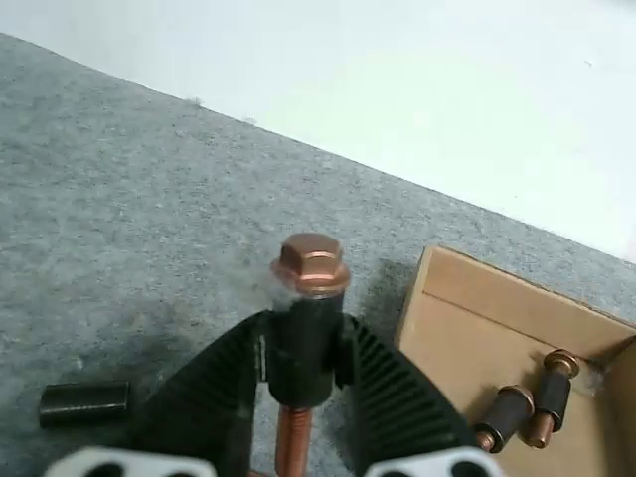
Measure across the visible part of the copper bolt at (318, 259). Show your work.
Actual size ≈ 1.8 cm
Edge pixels: (298, 294), (331, 238)
Size in the image = √((331 - 298)² + (294 - 238)²) = 65 px
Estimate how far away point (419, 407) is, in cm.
9.0
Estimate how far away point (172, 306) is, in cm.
25.4
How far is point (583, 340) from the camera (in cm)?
30.1
